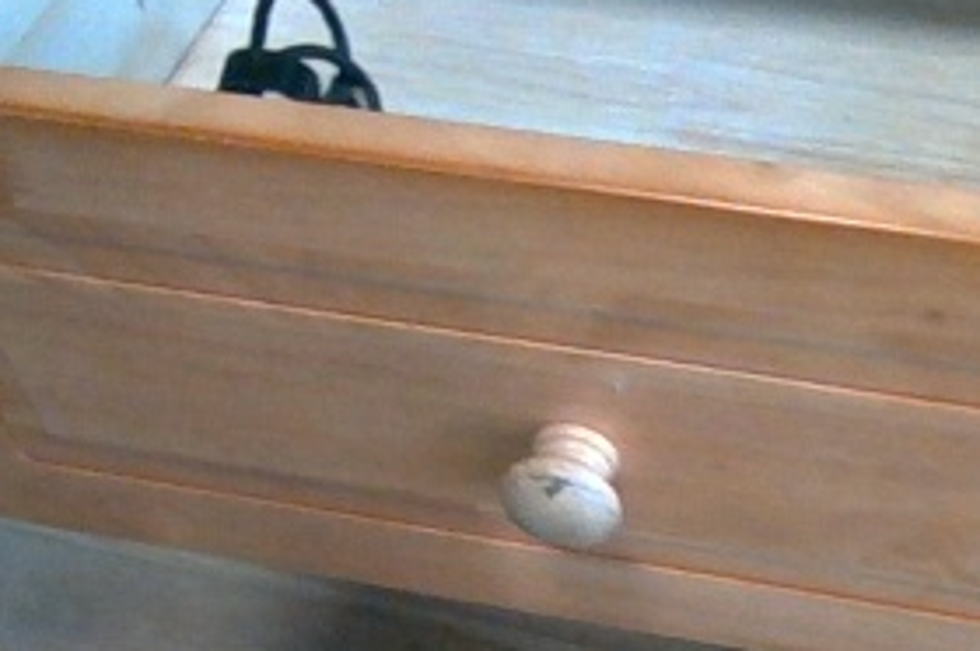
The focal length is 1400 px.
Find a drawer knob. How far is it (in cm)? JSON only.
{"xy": [565, 498], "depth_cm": 28.2}
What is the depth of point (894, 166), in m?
0.404
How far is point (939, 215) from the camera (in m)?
0.235
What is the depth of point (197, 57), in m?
0.435
